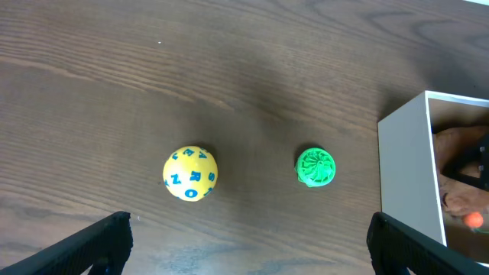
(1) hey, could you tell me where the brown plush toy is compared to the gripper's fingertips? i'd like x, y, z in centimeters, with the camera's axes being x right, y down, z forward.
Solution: (26.5, 4.0, 20.2)
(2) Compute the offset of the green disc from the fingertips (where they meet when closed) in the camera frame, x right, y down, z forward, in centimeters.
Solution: (9.1, 0.4, 23.0)
